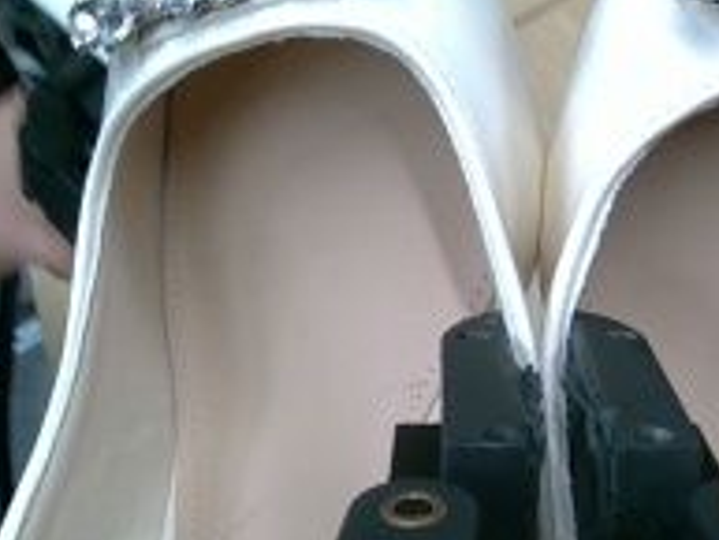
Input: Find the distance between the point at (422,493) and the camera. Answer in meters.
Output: 0.070m.
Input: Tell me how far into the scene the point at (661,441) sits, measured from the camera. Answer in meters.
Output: 0.070m.
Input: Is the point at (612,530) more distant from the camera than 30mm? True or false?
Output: True.
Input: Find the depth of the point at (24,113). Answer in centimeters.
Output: 30.7cm.
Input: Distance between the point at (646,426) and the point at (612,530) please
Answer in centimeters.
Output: 1.0cm.
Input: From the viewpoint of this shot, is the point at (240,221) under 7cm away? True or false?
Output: False.
